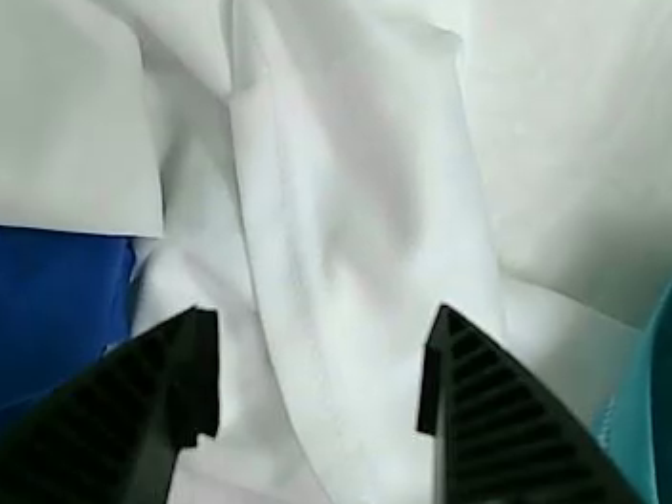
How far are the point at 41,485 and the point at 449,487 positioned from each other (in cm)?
4.4

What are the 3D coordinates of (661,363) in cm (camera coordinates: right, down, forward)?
(8.4, 2.9, 23.5)

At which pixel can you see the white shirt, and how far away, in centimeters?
(336, 138), 21.8 centimeters

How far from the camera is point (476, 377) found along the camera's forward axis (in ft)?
0.379

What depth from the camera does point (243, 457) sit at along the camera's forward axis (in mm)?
234

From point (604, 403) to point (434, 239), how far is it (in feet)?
0.217

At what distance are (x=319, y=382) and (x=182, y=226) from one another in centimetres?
5.3

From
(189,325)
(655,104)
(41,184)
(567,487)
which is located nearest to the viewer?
(567,487)

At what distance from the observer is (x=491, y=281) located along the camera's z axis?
222mm

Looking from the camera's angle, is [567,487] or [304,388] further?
[304,388]

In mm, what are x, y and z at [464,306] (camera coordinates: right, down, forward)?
(32, 13, 217)

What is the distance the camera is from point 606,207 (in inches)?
9.62

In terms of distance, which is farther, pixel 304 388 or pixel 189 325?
pixel 304 388

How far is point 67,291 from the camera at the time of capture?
0.691 feet

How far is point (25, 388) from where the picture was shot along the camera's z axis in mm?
210

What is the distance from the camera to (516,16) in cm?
25.0

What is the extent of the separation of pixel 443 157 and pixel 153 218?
2.92 inches

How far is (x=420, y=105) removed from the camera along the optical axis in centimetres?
21.1
